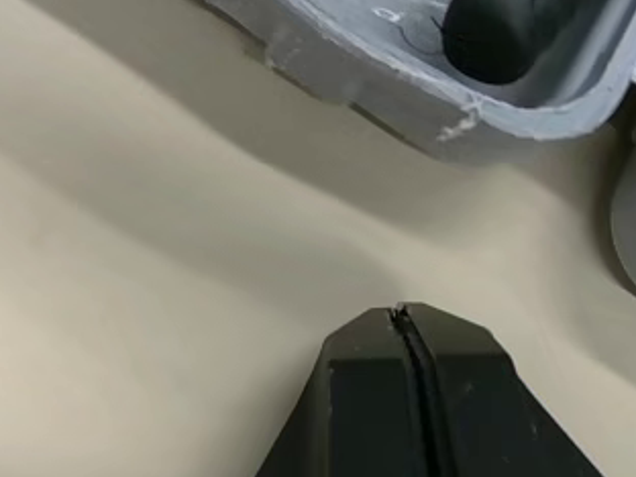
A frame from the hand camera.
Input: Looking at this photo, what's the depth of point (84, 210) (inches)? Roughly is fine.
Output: 4 in
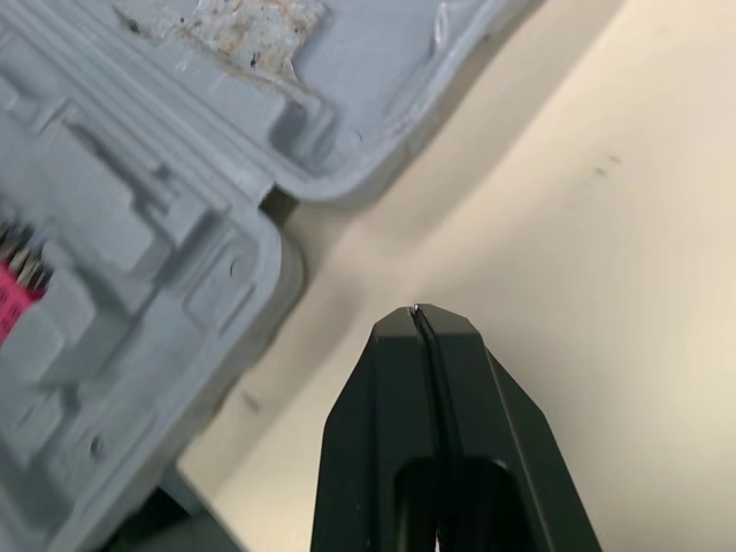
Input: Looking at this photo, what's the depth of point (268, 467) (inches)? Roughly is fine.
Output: 5 in
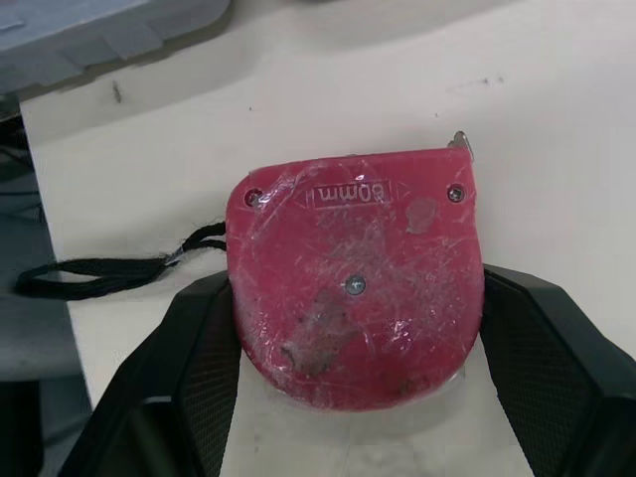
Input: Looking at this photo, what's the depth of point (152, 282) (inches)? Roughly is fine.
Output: 4 in
